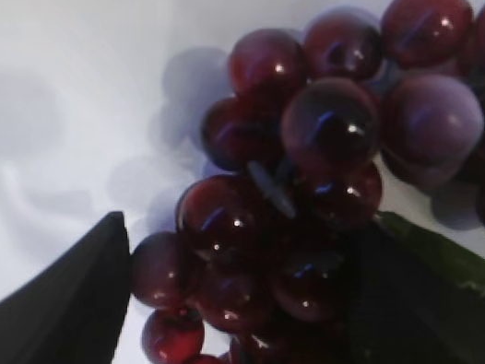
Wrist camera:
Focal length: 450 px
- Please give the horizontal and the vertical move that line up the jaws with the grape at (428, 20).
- right by 3.9cm, then up by 5.5cm
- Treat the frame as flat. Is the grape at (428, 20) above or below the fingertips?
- above
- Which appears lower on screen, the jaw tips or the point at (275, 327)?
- the point at (275, 327)
